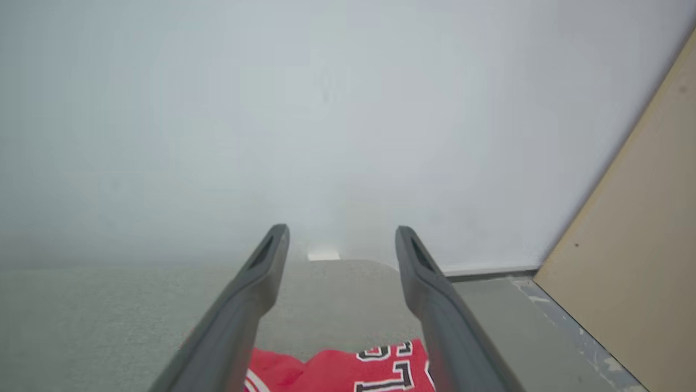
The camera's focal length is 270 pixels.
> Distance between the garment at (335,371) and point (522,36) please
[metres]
0.624 m
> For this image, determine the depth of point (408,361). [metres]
0.279 m
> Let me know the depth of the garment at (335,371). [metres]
0.253 m
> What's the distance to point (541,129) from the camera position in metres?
0.635 m
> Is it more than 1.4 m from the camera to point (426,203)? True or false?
false
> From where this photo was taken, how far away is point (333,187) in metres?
0.590 m
